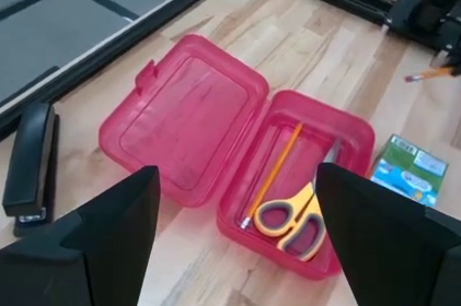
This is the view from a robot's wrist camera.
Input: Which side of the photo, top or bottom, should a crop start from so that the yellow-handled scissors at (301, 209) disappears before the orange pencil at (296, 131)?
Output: bottom
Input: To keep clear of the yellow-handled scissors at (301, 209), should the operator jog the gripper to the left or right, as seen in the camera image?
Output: left
